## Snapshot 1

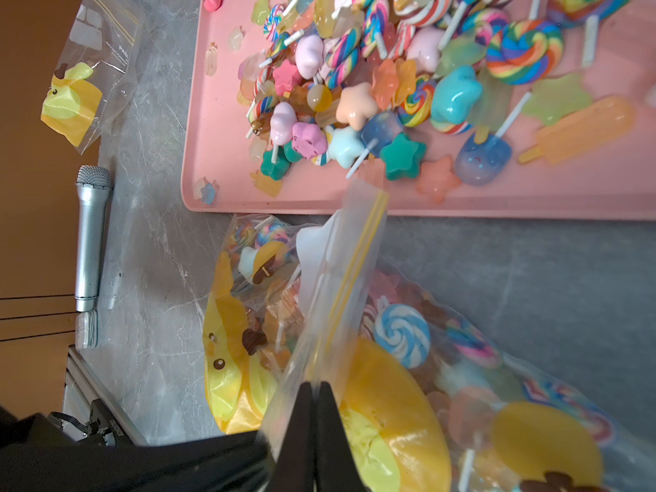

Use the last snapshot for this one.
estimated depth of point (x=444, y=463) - 11.0 centimeters
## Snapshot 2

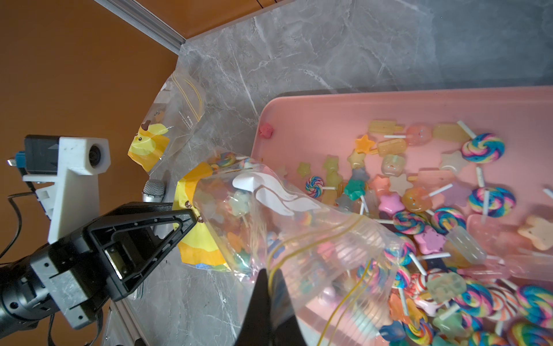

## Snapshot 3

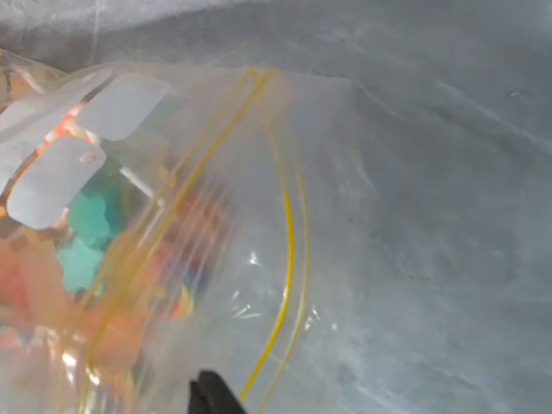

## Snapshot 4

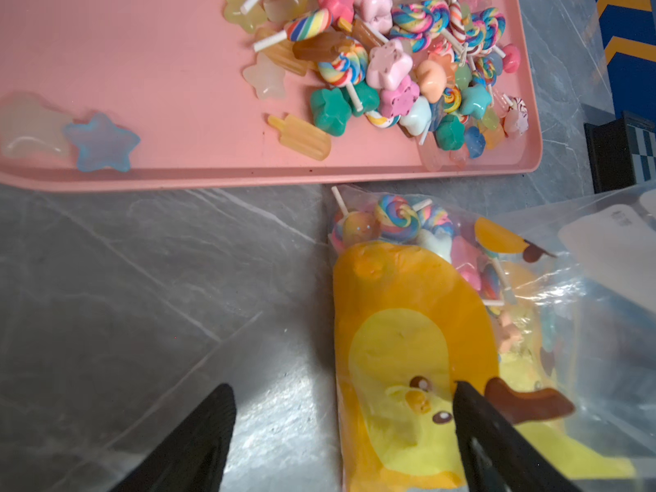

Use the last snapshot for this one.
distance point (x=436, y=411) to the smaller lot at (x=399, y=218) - 7.8 centimeters
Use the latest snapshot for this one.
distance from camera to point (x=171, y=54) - 12.0 centimeters
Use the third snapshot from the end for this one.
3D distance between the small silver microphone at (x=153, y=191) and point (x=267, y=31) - 42.3 centimeters
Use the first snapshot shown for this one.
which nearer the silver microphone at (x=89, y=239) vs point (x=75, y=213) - the silver microphone at (x=89, y=239)
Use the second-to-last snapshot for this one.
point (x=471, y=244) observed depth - 19.4 centimeters
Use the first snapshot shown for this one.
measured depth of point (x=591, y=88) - 11.6 centimeters
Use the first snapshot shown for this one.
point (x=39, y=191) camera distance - 50.5 centimeters
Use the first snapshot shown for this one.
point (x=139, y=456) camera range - 8.5 centimeters
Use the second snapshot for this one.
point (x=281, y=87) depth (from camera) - 33.3 centimeters
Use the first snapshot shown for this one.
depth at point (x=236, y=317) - 19.1 centimeters
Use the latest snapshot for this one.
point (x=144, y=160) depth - 11.2 centimeters
